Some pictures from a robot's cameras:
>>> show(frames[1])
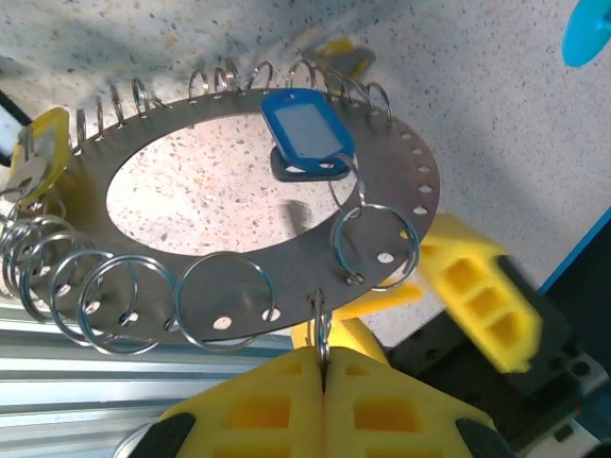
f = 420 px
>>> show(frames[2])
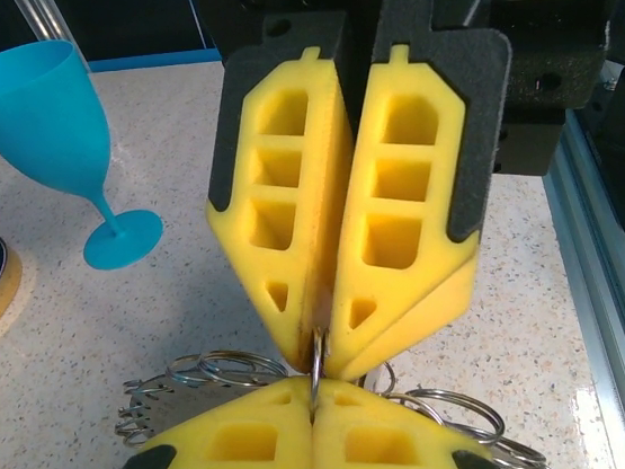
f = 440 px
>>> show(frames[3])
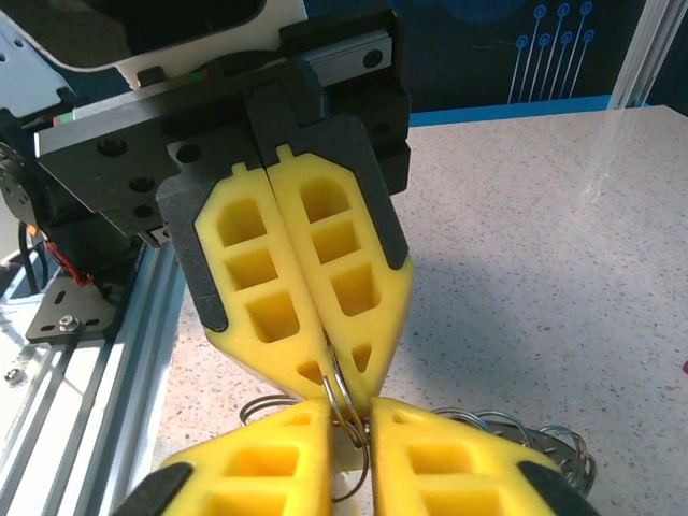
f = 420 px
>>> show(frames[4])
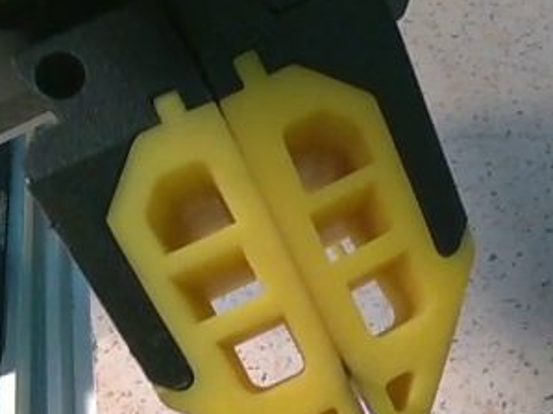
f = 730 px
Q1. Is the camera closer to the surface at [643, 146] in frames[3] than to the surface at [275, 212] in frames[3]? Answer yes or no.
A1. no

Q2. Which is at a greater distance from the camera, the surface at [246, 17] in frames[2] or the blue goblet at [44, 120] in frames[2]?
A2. the blue goblet at [44, 120] in frames[2]

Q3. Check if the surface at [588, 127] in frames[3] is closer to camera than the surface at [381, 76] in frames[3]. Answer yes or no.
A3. no

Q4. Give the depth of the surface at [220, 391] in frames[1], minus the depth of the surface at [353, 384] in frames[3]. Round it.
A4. -2 cm

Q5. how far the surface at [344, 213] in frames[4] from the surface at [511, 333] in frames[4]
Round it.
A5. approximately 21 cm

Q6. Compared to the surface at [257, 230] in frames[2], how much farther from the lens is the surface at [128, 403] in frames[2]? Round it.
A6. approximately 19 cm

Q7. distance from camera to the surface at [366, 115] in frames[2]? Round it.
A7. approximately 9 cm

